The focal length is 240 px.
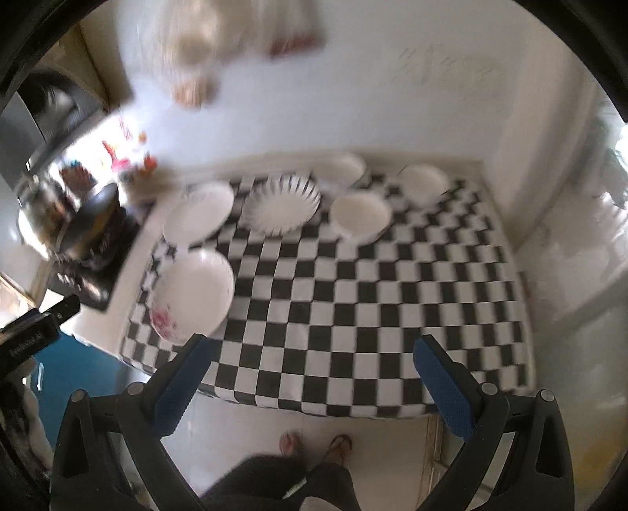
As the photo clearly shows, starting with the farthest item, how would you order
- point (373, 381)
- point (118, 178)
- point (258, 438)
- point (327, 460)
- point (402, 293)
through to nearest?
1. point (258, 438)
2. point (327, 460)
3. point (118, 178)
4. point (402, 293)
5. point (373, 381)

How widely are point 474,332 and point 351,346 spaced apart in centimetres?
22.0

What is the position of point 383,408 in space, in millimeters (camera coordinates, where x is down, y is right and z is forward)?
(213, 106, 310)

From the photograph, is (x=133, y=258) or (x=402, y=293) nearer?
(x=402, y=293)

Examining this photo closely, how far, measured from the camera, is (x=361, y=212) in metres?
0.481

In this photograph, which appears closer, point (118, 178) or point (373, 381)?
point (373, 381)

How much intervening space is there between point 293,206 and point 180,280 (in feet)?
0.977

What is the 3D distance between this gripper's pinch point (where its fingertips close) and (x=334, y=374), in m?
0.256

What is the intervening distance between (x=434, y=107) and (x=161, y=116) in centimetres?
68.5

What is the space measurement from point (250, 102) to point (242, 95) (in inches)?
1.00

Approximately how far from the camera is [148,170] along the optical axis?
624 mm

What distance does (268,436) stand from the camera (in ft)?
2.995

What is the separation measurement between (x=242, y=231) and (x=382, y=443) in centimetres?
104.2

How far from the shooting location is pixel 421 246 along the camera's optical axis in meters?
0.447

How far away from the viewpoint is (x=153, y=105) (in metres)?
0.433

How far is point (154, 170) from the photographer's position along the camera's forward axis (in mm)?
625

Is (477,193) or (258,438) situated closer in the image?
(477,193)

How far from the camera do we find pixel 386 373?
1.108 feet

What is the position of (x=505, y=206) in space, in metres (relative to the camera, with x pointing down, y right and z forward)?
(-0.146, 0.480, 0.452)

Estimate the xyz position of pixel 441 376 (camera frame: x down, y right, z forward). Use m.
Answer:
(0.046, 0.053, 0.083)

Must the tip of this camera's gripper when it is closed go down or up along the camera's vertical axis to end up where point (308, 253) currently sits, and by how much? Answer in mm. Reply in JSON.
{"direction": "up", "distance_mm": 60}

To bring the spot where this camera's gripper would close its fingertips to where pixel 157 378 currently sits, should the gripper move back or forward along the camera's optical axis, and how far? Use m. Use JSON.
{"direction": "back", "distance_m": 0.057}

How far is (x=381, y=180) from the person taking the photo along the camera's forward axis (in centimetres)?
55.5

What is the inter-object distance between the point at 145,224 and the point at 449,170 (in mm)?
871

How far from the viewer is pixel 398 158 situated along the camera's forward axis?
0.556 meters

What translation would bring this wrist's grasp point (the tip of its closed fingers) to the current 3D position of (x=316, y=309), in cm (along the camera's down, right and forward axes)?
(3.8, 0.6, 27.6)

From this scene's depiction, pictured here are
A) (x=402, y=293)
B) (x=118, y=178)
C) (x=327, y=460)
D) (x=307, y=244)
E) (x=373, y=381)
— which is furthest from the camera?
(x=327, y=460)
